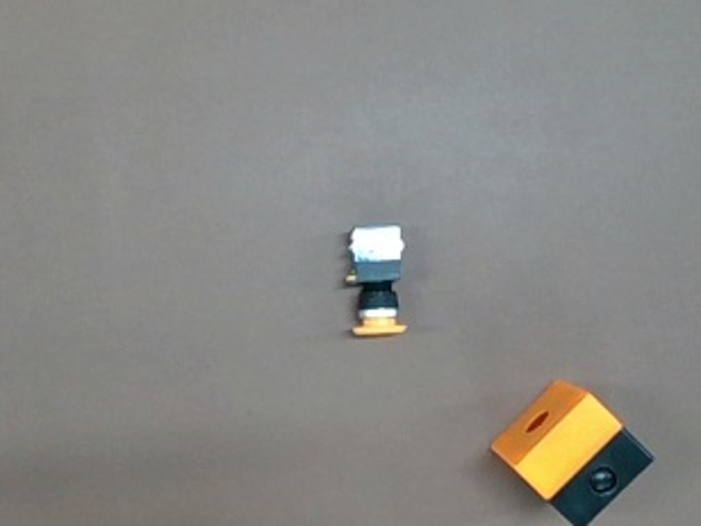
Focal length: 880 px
1. How far back from the lens is the yellow-capped button at (x=376, y=288)?
1: 25.0 inches
2: 15.2 inches
1
2. Along the viewing direction, how far away is the spot at pixel (x=542, y=112)?
1: 26.2 inches
2: 41.8 inches
1
3. So how far away from us is the orange box at (x=561, y=442) in this picture?
1: 50.0 inches
2: 23.2 inches
2
4. Estimate how far from the lens the spot at pixel (x=262, y=222) is.
1: 44.8 inches
2: 25.7 inches
3: 78.1 inches
2
5. Range to the spot at pixel (x=96, y=426)?
1: 48.4 inches
2: 25.3 inches
2
6. Determine whether the spot at pixel (x=265, y=42) is located at a distance greater than 50 inches from the camera.
1: No
2: Yes
1
7. For the log: distance between the yellow-capped button at (x=376, y=288) and the orange box at (x=561, y=442)?
1: 43.3 inches
2: 12.2 inches
3: 23.0 inches
4: 6.5 inches
4
